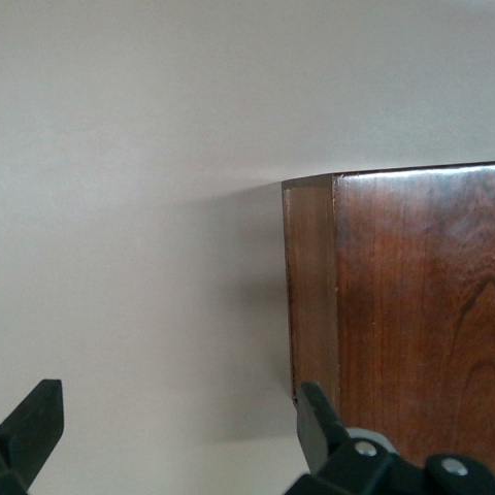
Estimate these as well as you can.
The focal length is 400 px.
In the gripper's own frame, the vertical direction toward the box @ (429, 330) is down.
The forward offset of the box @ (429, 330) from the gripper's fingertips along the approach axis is 24.3 cm.
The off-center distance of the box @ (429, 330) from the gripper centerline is 24.1 cm to the right.
